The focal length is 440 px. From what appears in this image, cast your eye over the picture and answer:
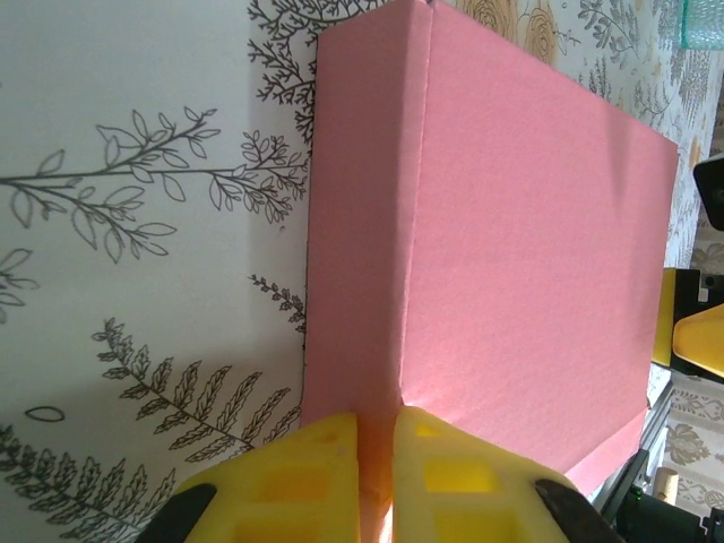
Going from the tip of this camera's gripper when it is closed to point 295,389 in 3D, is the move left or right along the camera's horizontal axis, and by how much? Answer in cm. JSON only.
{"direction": "left", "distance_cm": 1.8}

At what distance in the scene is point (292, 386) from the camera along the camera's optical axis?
4.07 inches

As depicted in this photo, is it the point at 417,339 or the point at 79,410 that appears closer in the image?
the point at 79,410

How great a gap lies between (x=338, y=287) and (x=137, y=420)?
4.5 cm

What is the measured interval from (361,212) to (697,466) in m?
0.933

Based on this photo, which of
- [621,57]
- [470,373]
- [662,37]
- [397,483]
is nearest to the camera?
[397,483]

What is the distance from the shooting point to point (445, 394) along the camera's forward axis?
0.339 ft

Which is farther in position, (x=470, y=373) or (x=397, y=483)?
(x=470, y=373)

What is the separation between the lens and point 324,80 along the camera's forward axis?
9.3 cm

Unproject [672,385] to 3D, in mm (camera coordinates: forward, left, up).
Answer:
(673, -473, -174)

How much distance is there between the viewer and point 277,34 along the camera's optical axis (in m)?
0.086

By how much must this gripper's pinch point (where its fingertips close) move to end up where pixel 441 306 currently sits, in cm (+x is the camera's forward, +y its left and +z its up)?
(0.3, -1.5, 2.7)

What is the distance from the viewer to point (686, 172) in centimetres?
46.5

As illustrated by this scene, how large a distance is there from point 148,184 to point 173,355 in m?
0.031

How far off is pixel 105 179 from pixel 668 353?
11.57 inches

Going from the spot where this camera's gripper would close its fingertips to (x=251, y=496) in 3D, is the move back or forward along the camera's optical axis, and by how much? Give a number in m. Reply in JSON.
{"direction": "back", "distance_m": 0.027}

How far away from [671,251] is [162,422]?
0.535 m

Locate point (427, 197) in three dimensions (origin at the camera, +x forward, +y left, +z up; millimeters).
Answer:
(87, -12, 15)

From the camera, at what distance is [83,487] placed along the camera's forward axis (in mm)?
73

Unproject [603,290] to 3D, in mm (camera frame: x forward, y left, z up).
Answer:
(171, -93, -7)

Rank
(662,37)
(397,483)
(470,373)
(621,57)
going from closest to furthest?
(397,483) → (470,373) → (621,57) → (662,37)

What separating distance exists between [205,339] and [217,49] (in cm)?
5.4

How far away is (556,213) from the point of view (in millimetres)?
130

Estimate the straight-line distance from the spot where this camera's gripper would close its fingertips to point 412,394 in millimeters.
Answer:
12

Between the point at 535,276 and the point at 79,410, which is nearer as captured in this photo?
the point at 79,410

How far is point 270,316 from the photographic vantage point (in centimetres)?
9.6

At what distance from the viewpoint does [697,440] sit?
727 mm
